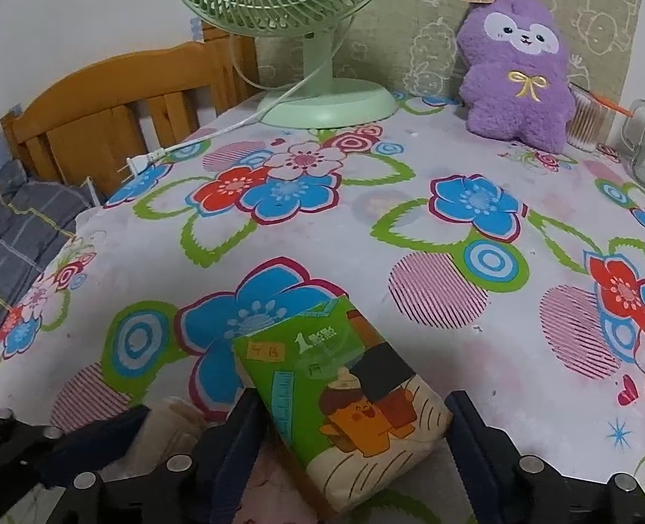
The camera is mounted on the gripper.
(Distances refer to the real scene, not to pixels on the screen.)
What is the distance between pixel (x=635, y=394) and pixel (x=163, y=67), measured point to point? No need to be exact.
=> 71 centimeters
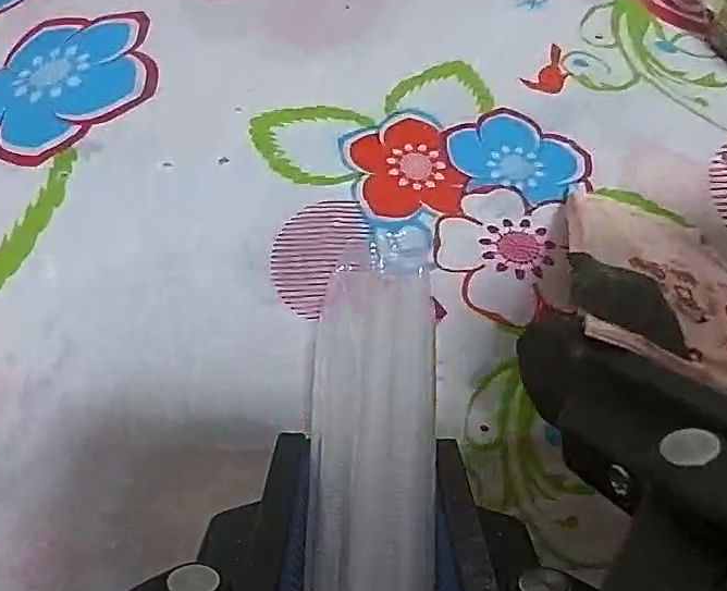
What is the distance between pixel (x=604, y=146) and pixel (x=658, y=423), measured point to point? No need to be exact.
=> 13 centimeters
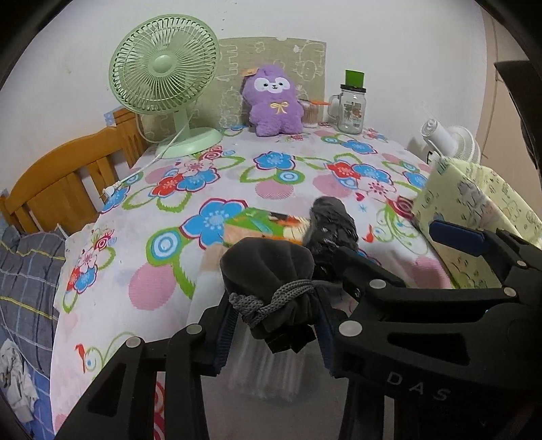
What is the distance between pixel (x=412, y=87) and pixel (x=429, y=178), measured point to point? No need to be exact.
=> 72 centimeters
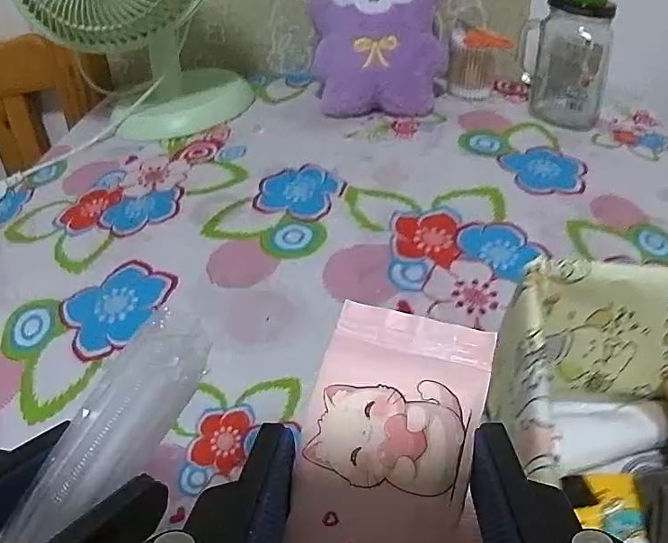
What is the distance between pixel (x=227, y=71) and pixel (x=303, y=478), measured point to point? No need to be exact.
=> 63 centimeters
